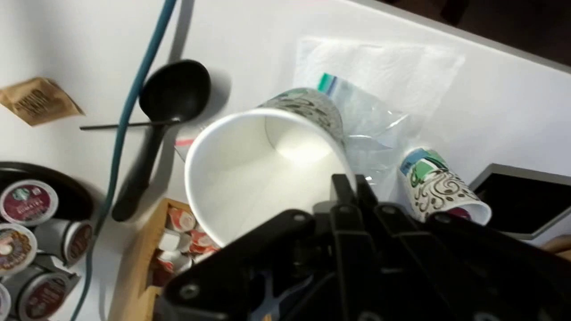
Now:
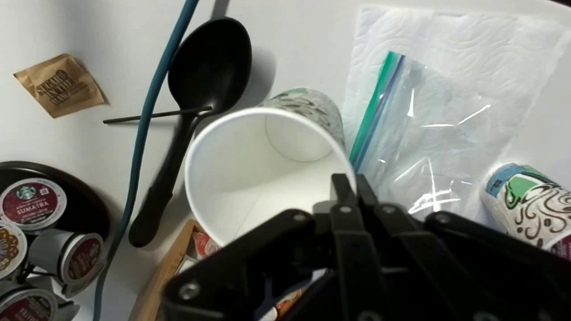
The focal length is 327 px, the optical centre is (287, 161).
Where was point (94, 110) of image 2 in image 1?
[70, 119]
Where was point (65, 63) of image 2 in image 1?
[39, 84]
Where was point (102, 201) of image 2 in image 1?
[85, 189]
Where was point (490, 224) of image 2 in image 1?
[404, 190]
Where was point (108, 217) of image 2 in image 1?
[91, 201]
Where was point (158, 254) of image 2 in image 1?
[138, 224]
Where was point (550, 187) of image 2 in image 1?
[441, 172]
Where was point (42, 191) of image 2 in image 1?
[35, 192]
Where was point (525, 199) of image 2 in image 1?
[423, 180]
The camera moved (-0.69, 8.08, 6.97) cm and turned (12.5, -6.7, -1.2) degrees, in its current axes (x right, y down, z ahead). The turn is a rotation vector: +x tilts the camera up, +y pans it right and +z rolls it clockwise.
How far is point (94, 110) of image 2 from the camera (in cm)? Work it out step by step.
In image 1: (70, 119)
Lens distortion: small
With the camera's turn undone = (70, 119) rotated by (-12.5, 6.7, 1.2) degrees = (122, 187)
Parallax in y = 187 - 110 = 77 px
Pixels from centre = 187 - 161 = 26 px
Depth = (focal length * move down - pixels from centre * move ahead) / parallax = (327 * 8.08 - 26 * 6.97) / 77 = (2642.16 - 181.22) / 77 = 2460.94 / 77 = 32.0 cm
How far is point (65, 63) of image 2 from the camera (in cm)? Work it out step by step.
In image 1: (39, 84)
Lens distortion: small
With the camera's turn undone = (39, 84) rotated by (-12.5, 6.7, 1.2) degrees = (101, 155)
Parallax in y = 155 - 63 = 92 px
Pixels from centre = 155 - 161 = -6 px
Depth = (focal length * move down - pixels from centre * move ahead) / parallax = (327 * 8.08 - (-6) * 6.97) / 92 = (2642.16 - (-41.82)) / 92 = 2683.98 / 92 = 29.2 cm
